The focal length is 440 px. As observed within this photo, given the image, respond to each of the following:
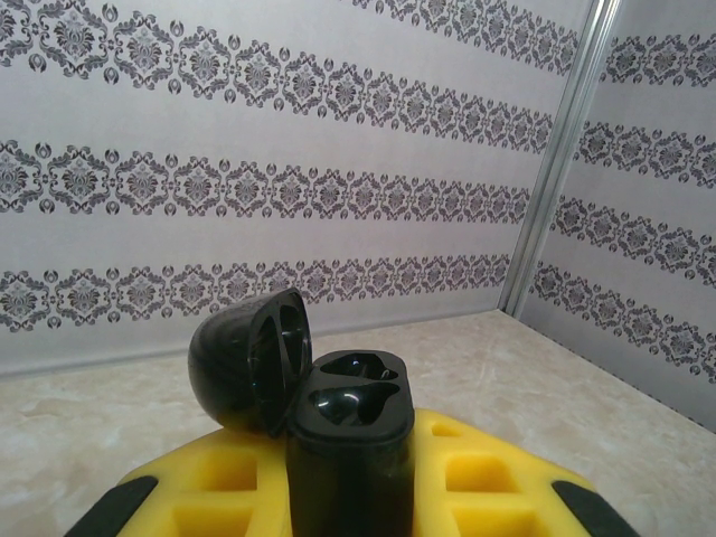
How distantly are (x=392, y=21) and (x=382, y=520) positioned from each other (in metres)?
0.619

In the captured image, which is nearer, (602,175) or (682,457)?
(682,457)

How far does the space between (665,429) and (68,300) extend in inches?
29.76

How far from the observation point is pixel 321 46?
53.0 centimetres

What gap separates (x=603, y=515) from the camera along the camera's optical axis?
0.055 meters

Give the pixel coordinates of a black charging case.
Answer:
(348,420)

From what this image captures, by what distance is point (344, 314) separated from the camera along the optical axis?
0.707 meters

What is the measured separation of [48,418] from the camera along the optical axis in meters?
0.412

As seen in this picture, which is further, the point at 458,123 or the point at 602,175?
the point at 602,175

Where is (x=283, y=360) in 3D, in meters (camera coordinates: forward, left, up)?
(0.084, 0.013, -0.017)

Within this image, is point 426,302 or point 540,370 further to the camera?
point 426,302

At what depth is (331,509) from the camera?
0.063 m

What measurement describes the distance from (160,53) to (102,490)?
41.3cm

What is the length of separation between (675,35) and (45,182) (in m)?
0.870

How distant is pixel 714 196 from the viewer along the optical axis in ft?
2.062

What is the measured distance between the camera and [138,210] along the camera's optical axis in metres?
0.492

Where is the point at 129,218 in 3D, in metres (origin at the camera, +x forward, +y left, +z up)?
(0.490, 0.248, 0.060)

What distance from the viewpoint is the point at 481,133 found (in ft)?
2.356
